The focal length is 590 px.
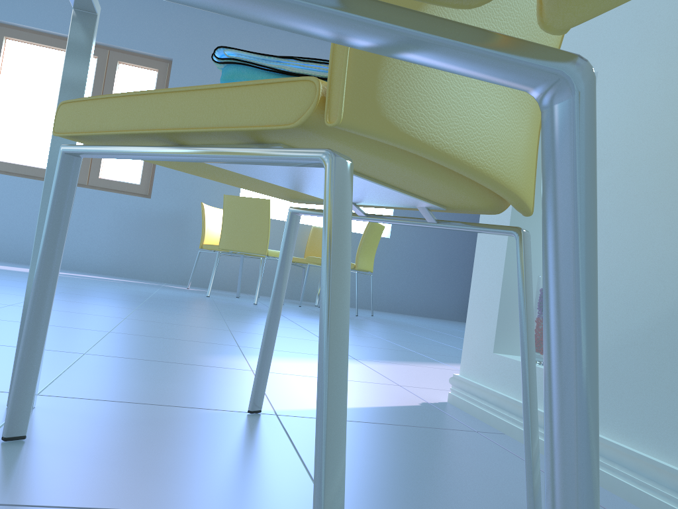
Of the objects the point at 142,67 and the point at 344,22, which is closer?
the point at 344,22

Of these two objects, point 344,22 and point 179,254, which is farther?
point 179,254

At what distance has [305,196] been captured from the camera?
0.83 m

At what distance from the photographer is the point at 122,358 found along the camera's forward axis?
48.8 inches

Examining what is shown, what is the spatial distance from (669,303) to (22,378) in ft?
2.54

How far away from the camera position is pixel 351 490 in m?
0.64

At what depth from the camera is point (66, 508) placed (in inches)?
19.8

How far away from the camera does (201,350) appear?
1.50 m

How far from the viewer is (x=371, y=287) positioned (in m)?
4.52

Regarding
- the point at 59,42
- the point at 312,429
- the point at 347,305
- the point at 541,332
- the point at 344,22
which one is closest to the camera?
the point at 344,22

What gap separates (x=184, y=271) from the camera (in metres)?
5.22

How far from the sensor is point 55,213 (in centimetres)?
64

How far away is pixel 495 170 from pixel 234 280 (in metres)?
4.91

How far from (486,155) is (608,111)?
49cm

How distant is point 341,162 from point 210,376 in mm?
866

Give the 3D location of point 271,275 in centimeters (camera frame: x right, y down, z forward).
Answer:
(-62, 19, 540)

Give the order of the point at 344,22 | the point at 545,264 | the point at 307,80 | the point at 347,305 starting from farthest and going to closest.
the point at 307,80
the point at 347,305
the point at 545,264
the point at 344,22

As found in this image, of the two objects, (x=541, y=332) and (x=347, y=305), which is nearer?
(x=347, y=305)

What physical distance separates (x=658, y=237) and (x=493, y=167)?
368mm

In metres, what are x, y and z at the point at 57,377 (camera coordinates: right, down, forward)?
(-0.47, 0.21, 0.99)

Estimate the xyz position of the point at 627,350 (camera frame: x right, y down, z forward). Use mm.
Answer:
(393, 131, 801)

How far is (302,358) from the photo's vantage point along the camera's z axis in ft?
5.31

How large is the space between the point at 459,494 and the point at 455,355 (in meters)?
1.69
